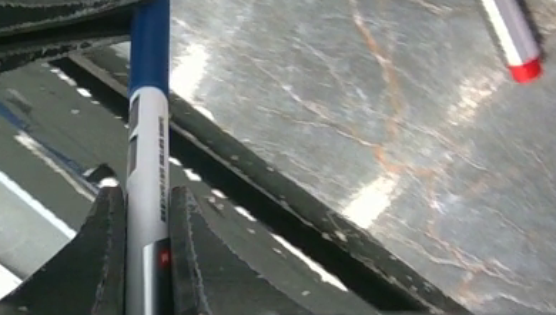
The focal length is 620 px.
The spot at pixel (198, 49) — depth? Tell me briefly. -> Approximately 27.6 cm.
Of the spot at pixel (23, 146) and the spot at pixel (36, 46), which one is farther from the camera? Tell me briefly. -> That's the spot at pixel (23, 146).
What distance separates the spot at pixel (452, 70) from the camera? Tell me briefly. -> Close to 23.5 cm.
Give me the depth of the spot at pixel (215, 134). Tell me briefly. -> About 32.7 cm from the camera.
